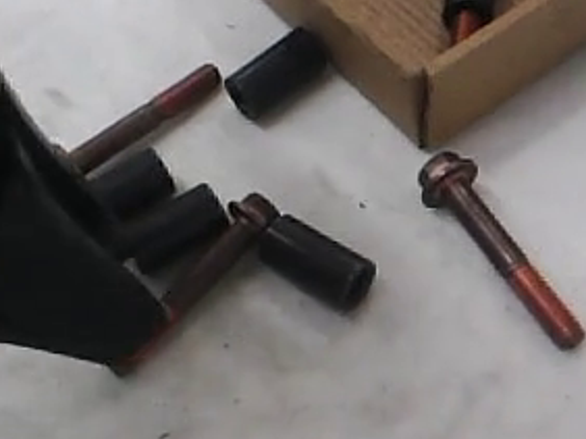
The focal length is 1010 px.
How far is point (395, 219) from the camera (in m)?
0.336
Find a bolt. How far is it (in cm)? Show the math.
Pixel: (447, 179)
Edge pixels: (429, 160), (583, 327)
Apparent size = sqrt((583 - 429)**2 + (327 - 160)**2) = 227 px
Actual size ~ 7.1 cm
Distance from the camera = focal length * actual size / apparent size = 1010 * 7.1 / 227 = 31.6 cm
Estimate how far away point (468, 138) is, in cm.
34.9
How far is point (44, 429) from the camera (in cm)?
31.8
